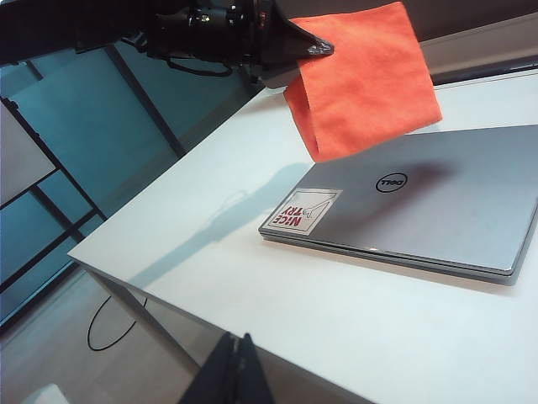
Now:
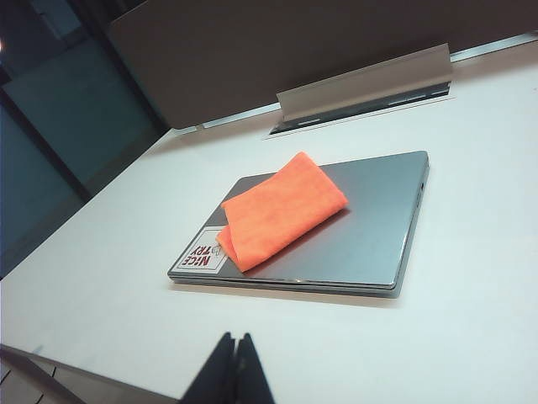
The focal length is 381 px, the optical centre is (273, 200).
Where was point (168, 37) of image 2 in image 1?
out of view
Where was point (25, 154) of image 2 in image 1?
[130, 107]
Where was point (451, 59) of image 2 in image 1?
out of view
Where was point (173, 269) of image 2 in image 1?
[264, 226]
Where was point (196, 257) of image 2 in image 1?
[287, 217]
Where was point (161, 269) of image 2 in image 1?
[253, 225]
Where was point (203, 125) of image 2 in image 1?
hidden
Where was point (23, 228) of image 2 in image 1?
[125, 175]
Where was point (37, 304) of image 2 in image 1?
[139, 243]
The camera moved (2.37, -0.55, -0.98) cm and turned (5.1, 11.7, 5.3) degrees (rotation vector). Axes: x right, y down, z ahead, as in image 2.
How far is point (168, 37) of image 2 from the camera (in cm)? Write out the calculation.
Match in image 1: out of view, so can't triangulate
Depth by eye ~ 93.7 cm
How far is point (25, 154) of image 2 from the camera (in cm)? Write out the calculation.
Match in image 1: (130, 107)
Lens distortion: small
Corrected for the turn = (130, 107) rotated by (-5.1, -11.7, -5.3) degrees = (28, 153)
Disparity in x = 28 - 25 = 3 px, too small to triangulate
Depth by eye ~ 288.1 cm
